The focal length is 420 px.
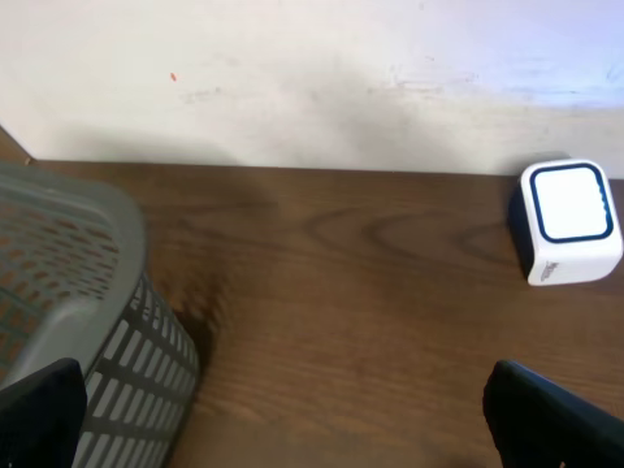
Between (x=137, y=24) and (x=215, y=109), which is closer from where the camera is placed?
(x=137, y=24)

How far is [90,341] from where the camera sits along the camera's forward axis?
0.233 metres

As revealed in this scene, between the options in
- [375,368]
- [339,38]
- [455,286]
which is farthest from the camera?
[455,286]

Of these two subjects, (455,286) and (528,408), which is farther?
(455,286)

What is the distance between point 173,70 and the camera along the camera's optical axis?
512mm

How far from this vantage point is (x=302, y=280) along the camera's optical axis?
544mm

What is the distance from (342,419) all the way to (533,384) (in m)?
0.412

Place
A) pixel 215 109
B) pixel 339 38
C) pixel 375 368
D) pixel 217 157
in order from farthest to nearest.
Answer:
1. pixel 217 157
2. pixel 215 109
3. pixel 375 368
4. pixel 339 38

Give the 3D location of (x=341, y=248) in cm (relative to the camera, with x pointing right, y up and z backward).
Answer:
(3.7, -2.0, -56.1)

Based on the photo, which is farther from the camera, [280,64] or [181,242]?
[181,242]

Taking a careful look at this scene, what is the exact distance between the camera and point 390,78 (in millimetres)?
481

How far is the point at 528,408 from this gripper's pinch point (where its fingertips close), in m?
0.050

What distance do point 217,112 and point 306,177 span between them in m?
0.156

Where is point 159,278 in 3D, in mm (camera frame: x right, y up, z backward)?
(-211, -62, -569)

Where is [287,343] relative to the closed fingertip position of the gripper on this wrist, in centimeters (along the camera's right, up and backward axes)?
(-2.2, -9.7, -41.0)

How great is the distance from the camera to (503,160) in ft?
1.862

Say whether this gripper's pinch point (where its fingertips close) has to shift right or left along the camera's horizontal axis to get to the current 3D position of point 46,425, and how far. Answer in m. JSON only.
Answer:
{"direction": "left", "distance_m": 0.046}

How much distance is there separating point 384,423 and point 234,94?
16.68 inches

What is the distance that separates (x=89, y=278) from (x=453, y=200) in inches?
18.18

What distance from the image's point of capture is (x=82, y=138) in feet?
2.143

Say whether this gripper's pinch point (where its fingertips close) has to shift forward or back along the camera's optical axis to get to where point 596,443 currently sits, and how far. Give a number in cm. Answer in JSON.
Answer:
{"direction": "back", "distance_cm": 2.9}

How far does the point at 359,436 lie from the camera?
447 mm

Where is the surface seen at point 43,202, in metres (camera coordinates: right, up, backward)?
(-0.206, 0.024, -0.308)

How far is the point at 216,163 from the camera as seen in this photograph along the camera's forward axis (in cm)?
65.9

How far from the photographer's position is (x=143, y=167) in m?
0.677

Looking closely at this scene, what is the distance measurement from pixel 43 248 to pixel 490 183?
54.9 centimetres

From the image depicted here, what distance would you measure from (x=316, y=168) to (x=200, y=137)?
0.581 ft
